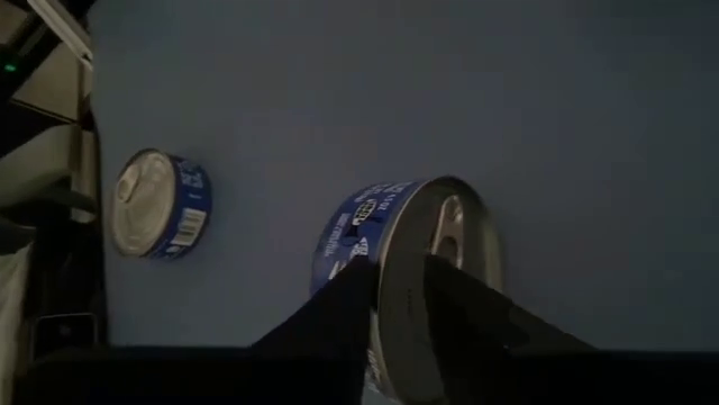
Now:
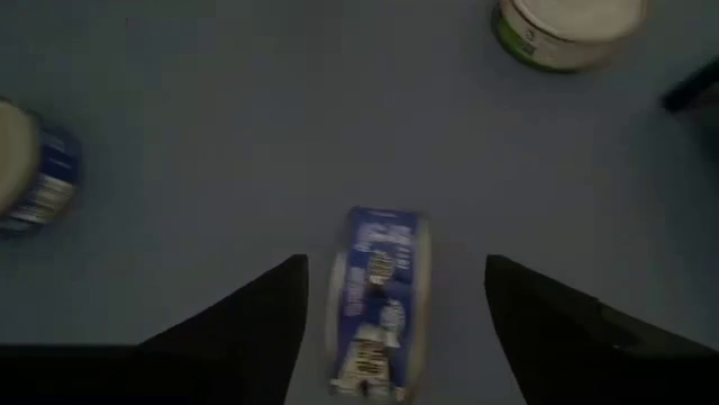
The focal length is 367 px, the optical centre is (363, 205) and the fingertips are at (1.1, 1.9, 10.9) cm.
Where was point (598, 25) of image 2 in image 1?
out of view
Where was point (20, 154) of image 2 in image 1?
[169, 198]
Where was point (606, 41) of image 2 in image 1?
out of view
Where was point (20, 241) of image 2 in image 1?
[176, 259]
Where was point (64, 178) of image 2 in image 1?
[198, 207]
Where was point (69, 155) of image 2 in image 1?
[200, 188]
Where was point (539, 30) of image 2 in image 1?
out of view
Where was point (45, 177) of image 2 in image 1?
[186, 210]
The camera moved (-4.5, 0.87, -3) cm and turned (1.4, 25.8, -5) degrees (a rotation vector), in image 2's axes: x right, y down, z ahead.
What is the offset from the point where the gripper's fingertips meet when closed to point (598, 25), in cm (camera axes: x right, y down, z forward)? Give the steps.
In image 1: out of view, so can't triangulate
Estimated depth ≈ 21.2 cm
Right of the camera ≈ 13.8 cm
Down from the camera ≈ -10.6 cm
From the fingertips = (right, down, depth) − fingertips = (13.8, -10.6, 21.2) − (1.1, 1.9, 10.9) = (12.7, -12.5, 10.3) cm
Would the fingertips close on that exact spot? no
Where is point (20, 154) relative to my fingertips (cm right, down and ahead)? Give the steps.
In image 1: (169, 198)
Lens distortion: small
With the camera's turn undone = (169, 198) rotated by (-1.4, -25.8, 5) degrees = (-133, 171)
Disparity in x = -133 − 20 = -153 px
Pixels from centre = -133 − 363 = -496 px
Depth = (focal length × move right − pixels from centre × move ahead) / disparity = (367 × (-4.5) − (-496) × (-3)) / (-153) = (-1651.5 − 1488) / (-153) = -3139.5 / (-153) = 20.5 cm
Right of the camera ≈ -19.4 cm
Down from the camera ≈ -2.9 cm
From the fingertips = (right, down, depth) − fingertips = (-19.4, -2.9, 20.5) − (1.1, 1.9, 10.9) = (-20.5, -4.8, 9.6) cm
Would the fingertips close on that exact spot? no
